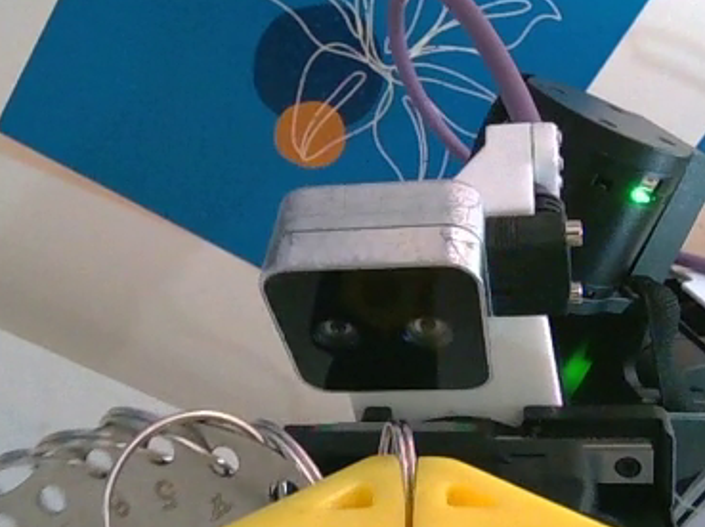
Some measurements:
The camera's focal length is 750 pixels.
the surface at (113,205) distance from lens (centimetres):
67.1
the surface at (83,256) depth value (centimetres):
68.8
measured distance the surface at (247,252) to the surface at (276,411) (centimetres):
17.2
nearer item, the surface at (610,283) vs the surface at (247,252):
surface at (610,283)
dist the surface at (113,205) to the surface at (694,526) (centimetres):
51.5
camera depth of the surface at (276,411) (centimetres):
76.5
